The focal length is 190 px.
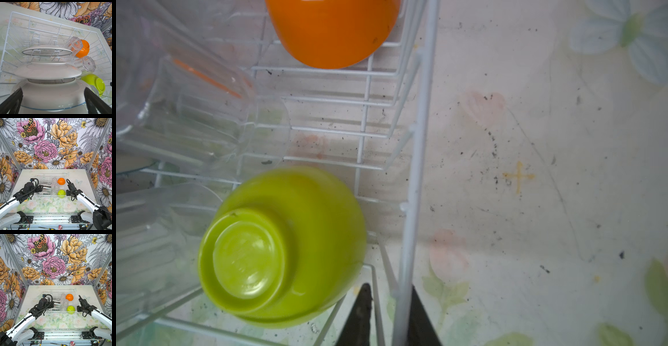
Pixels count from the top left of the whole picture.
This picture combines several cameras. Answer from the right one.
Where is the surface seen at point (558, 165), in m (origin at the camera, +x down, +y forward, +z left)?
(-0.014, 0.167, -0.149)

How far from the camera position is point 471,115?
17.9cm

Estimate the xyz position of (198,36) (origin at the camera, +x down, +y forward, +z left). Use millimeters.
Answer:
(-158, 222, 216)

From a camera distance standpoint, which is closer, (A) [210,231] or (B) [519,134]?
(A) [210,231]

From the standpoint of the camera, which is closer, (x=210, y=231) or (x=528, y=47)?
(x=210, y=231)

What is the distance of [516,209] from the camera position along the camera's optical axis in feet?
0.550

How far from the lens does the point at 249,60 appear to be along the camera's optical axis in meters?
0.212

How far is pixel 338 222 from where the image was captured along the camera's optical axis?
4.89 inches

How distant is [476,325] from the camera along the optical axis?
16.4cm

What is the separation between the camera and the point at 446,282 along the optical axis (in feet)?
0.556

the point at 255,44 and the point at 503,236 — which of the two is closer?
the point at 503,236

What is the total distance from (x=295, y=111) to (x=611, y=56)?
0.294 metres

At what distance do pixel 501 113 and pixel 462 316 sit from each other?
6.74 inches

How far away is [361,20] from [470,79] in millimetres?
107

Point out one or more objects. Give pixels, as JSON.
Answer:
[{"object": "dish rack", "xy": [414, 150]}]

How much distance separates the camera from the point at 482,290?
166 mm

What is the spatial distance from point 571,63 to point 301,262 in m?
0.262

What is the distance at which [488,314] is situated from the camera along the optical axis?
0.537 ft
